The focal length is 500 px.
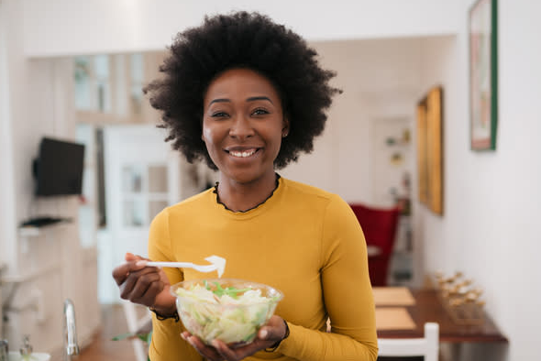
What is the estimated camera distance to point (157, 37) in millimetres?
3198

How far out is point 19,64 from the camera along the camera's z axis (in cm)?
347

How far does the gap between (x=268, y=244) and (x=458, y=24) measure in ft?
8.03

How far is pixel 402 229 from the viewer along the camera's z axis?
6121 mm

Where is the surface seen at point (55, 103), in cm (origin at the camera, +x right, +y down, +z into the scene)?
(-163, -59, 390)

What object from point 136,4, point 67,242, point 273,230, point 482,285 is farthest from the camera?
point 67,242

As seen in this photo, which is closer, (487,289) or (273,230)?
(273,230)

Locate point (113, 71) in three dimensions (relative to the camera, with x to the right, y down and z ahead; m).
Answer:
(-1.61, -1.13, 5.27)

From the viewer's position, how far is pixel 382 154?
6304 mm

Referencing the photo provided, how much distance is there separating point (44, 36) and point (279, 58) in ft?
9.54

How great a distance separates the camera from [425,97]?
4.81 meters

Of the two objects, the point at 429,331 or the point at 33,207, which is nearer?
the point at 429,331

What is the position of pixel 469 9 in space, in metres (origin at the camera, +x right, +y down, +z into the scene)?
(1.07, -0.92, 2.68)

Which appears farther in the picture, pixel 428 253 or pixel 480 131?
pixel 428 253

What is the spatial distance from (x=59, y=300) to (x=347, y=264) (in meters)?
3.57

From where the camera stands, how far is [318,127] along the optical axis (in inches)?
49.2

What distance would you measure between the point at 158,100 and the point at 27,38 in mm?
2737

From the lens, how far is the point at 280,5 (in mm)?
3058

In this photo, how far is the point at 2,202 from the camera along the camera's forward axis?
3.40 m

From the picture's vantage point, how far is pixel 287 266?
3.21 ft

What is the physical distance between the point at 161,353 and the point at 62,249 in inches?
129

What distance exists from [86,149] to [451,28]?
3207 millimetres

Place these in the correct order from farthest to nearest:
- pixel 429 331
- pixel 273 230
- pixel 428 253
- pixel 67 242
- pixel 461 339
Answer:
pixel 428 253
pixel 67 242
pixel 461 339
pixel 429 331
pixel 273 230
